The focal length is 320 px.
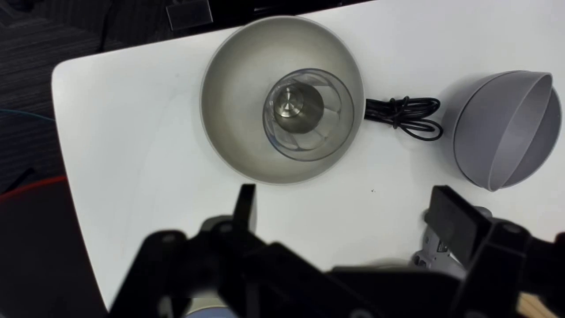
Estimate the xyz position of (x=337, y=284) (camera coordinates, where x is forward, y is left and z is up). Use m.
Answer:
(0.079, -0.013, -0.030)

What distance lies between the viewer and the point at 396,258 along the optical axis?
0.59 meters

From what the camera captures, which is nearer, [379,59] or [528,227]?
[379,59]

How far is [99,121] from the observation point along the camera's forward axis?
1.478ft

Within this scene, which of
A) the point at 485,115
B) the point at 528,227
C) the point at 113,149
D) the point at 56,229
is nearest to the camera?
the point at 485,115

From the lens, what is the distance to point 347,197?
53.5 cm

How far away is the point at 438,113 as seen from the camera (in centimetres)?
50.9

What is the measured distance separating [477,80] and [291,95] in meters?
0.32

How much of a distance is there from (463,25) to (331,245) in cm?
39.8

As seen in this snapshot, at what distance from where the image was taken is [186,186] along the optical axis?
49.2 cm

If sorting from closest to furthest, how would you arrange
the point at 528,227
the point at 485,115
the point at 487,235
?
the point at 487,235
the point at 485,115
the point at 528,227

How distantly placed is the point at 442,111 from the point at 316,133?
0.25 metres

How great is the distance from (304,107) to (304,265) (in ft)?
1.06

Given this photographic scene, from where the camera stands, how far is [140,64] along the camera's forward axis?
436 mm

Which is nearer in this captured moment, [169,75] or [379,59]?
[169,75]

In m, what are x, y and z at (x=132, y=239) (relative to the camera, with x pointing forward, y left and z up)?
(0.506, 0.237, -0.124)

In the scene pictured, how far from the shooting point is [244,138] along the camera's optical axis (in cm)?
47.0

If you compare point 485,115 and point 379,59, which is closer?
point 485,115

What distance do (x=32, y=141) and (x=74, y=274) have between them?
61.0cm

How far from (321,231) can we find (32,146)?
1.18 m

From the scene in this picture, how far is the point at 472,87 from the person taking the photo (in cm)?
46.8

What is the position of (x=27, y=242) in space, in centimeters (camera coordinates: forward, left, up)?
(81.8, 64.7, -20.8)

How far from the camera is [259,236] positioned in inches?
20.93
